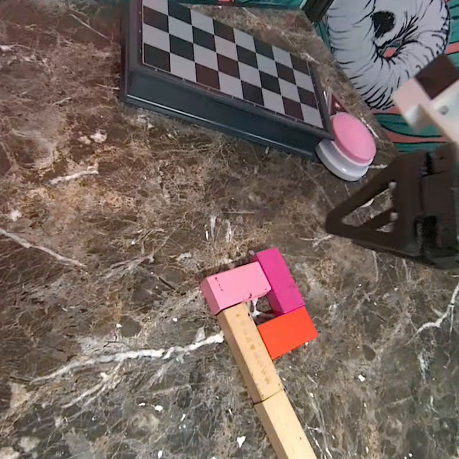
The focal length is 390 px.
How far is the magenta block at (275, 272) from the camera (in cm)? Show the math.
Real size ≈ 6.1 cm
Edge pixels: (267, 250), (290, 313)
Apparent size = √((290 - 267)² + (313 - 250)²) = 67 px
Distance = focal length · real size / apparent size = 390 · 6.1 / 67 = 35.5 cm
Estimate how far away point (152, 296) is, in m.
0.321
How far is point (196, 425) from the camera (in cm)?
29.4
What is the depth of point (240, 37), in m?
0.469
